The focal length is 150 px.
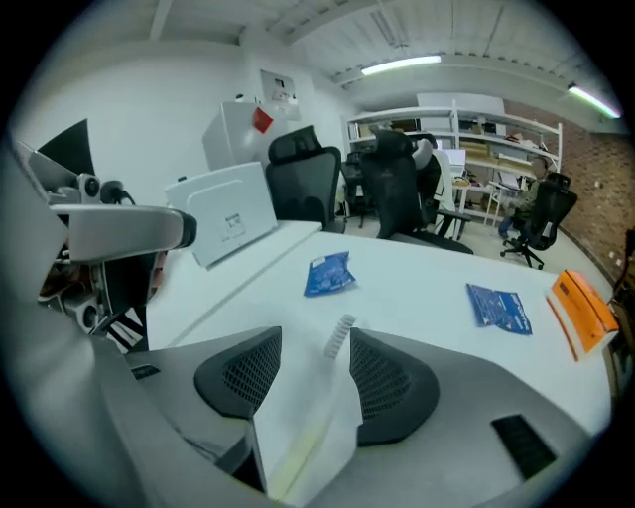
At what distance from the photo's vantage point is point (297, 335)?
0.229 meters

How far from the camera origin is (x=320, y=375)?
0.570 ft

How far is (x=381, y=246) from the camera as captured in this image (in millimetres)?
399

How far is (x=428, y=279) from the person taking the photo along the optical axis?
0.266m

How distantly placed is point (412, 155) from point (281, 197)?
1181 mm

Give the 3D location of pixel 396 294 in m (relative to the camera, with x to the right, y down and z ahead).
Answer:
(0.161, 0.069, 0.259)

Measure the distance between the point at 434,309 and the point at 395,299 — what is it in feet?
0.236

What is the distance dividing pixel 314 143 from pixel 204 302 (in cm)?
101.8

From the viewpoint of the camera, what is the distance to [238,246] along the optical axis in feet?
1.631

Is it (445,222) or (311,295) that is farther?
(445,222)

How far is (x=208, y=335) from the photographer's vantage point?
0.798 feet

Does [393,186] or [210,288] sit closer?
[210,288]

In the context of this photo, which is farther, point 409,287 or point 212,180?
point 212,180

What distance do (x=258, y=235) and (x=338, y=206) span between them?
3.444 m

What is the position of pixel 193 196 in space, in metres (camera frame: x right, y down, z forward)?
(-0.341, -0.177, 0.350)

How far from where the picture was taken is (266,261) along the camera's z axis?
0.417 metres

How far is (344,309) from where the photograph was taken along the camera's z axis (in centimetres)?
25.8

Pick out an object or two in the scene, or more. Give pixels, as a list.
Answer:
- long white sachet (310, 426)
